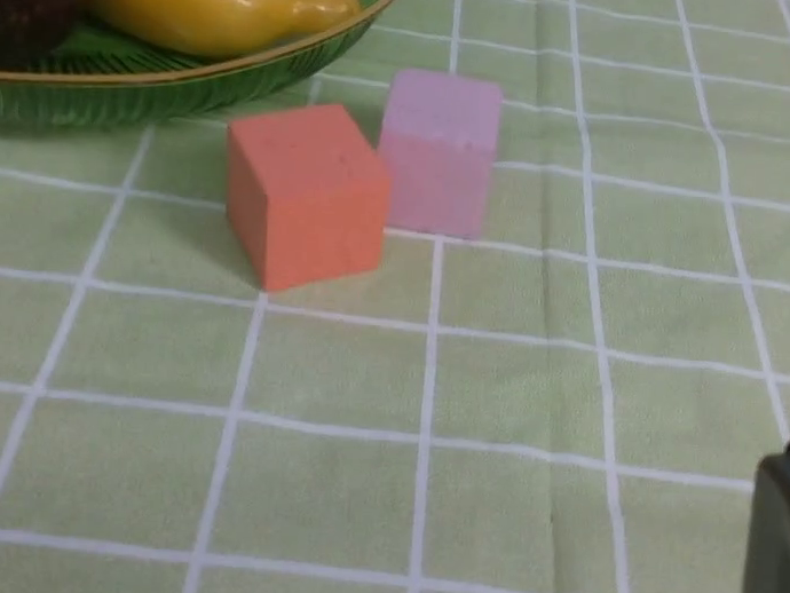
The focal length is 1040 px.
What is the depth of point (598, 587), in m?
0.239
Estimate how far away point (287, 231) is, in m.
0.280
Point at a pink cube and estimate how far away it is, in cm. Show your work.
Location: (441, 113)
Edge pixels: (424, 231), (448, 75)
Apparent span = √((448 − 424)² + (231 − 75)²) = 158 px
True span ≈ 4.9 cm
Depth = focal length × true span / apparent span = 1040 × 4.9 / 158 = 32.3 cm
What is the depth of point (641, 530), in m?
0.253
